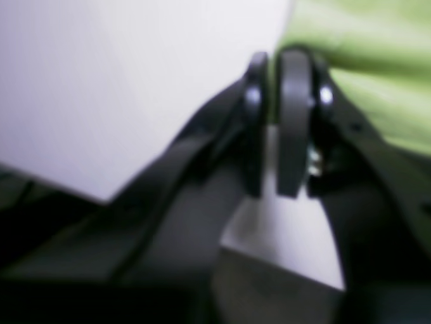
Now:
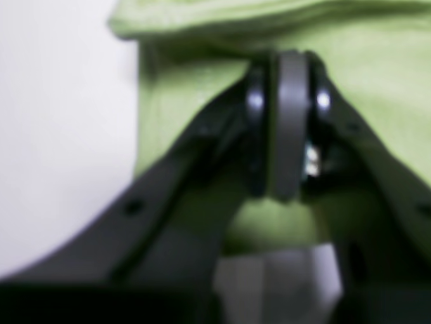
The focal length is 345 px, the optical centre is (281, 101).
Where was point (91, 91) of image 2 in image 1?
out of view
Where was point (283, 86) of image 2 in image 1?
moved
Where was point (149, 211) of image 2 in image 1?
on the gripper
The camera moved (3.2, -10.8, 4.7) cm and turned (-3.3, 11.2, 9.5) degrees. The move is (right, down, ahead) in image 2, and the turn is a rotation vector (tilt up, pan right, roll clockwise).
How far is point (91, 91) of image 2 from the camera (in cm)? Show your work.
In image 1: out of view, so can't triangulate
Depth by eye ≈ 12.6 cm
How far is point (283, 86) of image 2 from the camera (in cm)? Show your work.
In image 1: it moved, so can't triangulate
Depth by eye ≈ 9.5 cm
